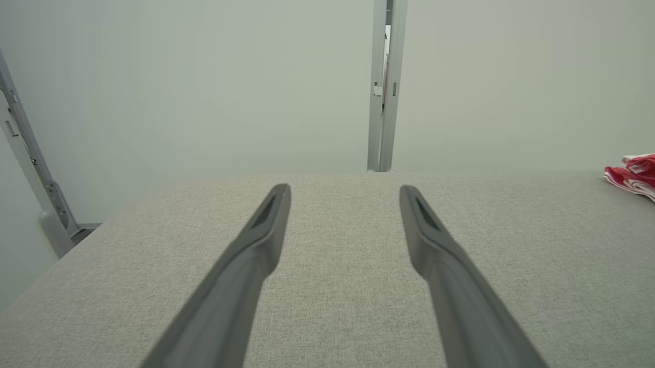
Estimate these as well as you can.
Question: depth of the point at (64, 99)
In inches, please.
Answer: Somewhere near 29.7 in.

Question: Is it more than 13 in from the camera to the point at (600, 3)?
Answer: yes

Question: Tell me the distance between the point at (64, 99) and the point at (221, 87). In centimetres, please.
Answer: Estimated: 45.1 cm.

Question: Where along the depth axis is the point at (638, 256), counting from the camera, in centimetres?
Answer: 29.6 cm from the camera.

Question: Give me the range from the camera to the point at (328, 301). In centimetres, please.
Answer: It's about 26.2 cm away.

